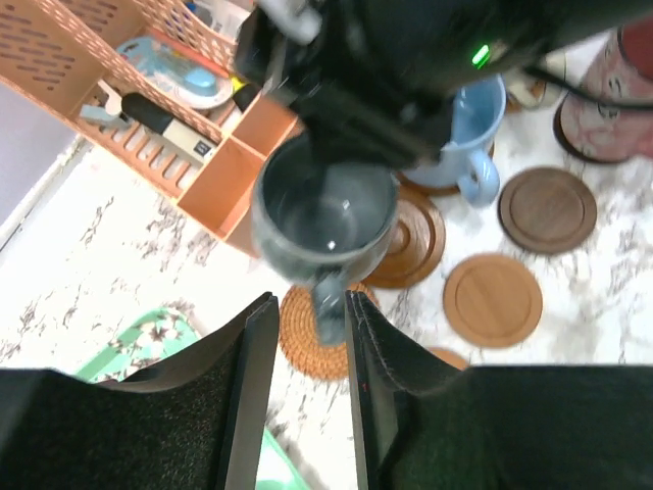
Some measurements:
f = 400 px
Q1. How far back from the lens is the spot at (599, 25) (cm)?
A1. 10.5

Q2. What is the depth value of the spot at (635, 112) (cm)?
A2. 30.9

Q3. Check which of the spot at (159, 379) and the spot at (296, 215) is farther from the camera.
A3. spot at (296, 215)

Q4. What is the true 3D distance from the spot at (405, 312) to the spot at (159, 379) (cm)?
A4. 34.4

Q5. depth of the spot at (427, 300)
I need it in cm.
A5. 39.5

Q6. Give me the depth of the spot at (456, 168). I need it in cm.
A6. 36.3

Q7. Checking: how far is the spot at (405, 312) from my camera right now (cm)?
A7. 39.6

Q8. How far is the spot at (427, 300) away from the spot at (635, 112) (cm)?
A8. 22.9

